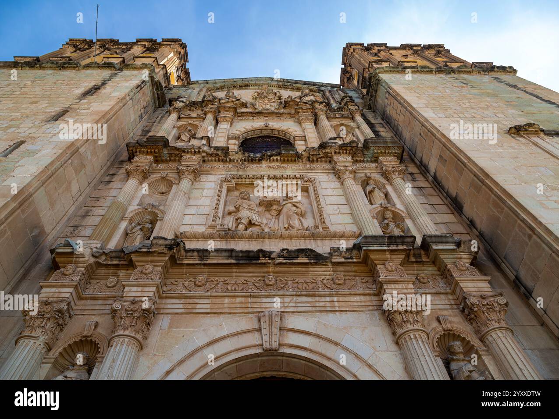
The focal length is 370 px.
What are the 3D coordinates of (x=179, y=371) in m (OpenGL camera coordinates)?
(-1.73, -2.81, -6.42)

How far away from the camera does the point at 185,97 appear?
66.1 ft

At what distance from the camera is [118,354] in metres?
6.22

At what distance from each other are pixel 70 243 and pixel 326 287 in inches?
221

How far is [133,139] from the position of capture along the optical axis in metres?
15.1

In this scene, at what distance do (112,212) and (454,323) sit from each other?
8.59 metres

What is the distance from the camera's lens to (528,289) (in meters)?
7.94

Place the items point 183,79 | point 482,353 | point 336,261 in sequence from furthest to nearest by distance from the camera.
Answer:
point 183,79, point 336,261, point 482,353

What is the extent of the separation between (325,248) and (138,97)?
37.3 feet

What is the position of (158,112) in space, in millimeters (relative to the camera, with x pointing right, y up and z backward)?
(-5965, 4769, -18187)

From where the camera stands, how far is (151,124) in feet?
55.1

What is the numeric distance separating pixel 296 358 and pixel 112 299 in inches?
157

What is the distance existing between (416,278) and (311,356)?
3.15 m

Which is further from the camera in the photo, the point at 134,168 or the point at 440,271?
the point at 134,168

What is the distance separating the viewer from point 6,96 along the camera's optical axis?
534 inches

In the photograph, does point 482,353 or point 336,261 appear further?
point 336,261

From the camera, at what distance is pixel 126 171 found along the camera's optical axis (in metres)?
11.8

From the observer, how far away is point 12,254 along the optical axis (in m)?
7.97

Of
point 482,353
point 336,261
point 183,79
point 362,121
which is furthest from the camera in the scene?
point 183,79

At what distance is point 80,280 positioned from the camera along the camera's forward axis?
25.3 feet

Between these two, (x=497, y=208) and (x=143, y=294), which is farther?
(x=497, y=208)

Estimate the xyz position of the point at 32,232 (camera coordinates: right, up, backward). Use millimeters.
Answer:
(-5755, -547, -8618)

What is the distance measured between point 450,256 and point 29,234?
31.5 feet
